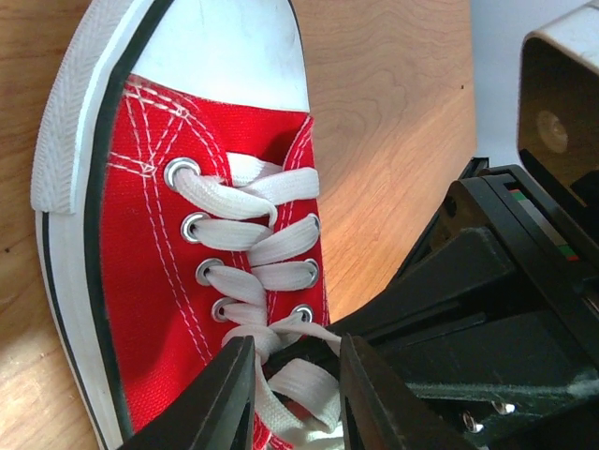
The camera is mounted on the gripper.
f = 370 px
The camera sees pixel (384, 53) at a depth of 28.3 cm.
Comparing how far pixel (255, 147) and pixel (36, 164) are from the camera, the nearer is pixel (36, 164).
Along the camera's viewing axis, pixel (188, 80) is 9.4 cm out.
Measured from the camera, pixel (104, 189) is 8.8 cm away.
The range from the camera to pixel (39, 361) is 10.4 cm.
